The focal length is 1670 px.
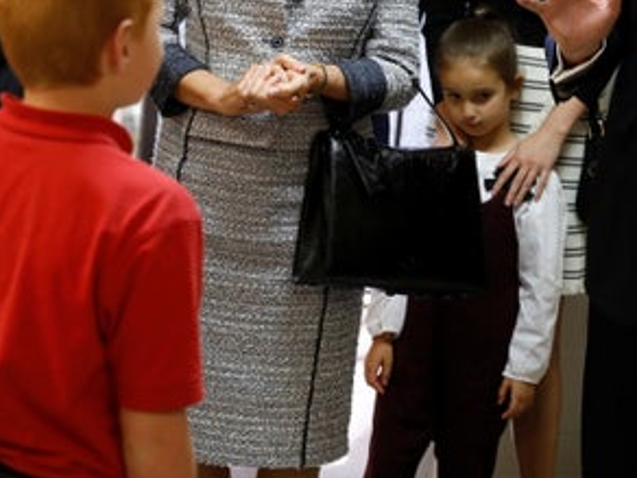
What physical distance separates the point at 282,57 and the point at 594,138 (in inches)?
36.5

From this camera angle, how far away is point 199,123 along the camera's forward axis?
2.81 m

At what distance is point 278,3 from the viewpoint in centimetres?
278

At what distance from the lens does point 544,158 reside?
338cm

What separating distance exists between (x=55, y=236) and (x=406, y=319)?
5.52ft

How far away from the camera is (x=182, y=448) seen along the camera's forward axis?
6.13 feet

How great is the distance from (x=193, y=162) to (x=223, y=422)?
1.43 feet

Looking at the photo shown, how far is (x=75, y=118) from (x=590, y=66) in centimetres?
112

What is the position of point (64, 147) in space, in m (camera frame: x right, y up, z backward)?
(-0.27, 0.10, -1.81)

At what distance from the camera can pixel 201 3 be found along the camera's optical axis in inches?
111

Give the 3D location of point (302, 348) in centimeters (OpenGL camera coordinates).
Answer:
(-3, -18, -286)

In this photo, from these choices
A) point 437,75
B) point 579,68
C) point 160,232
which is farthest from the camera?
point 437,75

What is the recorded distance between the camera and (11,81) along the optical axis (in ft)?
9.96

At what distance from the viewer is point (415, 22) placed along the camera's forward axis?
9.49 feet

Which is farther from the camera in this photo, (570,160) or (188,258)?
(570,160)

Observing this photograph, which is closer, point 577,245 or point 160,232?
point 160,232

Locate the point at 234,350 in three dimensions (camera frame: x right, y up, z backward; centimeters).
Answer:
(-14, -19, -284)

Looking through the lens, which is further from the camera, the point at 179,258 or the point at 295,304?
the point at 295,304

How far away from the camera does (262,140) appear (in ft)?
9.19

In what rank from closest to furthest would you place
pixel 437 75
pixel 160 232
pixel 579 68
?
1. pixel 160 232
2. pixel 579 68
3. pixel 437 75

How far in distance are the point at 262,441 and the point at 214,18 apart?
2.34 feet

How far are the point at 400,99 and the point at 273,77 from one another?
29 centimetres

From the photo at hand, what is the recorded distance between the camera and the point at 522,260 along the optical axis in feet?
11.2
